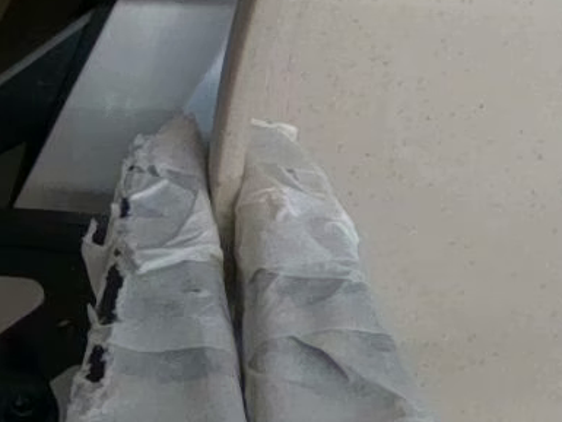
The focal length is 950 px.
Q: What's the 3D distance the spot at pixel [113, 110] to the spot at pixel [67, 180]?
A: approx. 1.7 inches
Q: what is distance between the spot at pixel [16, 78] and the spot at pixel [70, 88]
A: approx. 1.1 inches
Q: Is the separation between the spot at pixel [16, 78] and the camera under 10 inches?
A: no
Q: Along the viewing direction, how far away is the spot at pixel [67, 180]?
A: approx. 18.6 inches
